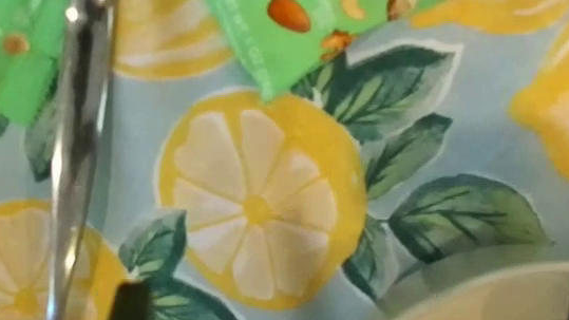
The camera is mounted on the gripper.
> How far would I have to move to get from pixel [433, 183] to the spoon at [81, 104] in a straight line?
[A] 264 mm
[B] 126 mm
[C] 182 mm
B
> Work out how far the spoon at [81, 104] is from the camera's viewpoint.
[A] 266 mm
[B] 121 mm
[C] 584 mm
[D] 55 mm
A
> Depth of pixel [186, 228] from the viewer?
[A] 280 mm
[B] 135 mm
A
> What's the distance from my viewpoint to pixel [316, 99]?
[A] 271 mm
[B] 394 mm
A
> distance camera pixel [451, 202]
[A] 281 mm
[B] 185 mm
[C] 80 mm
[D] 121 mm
A
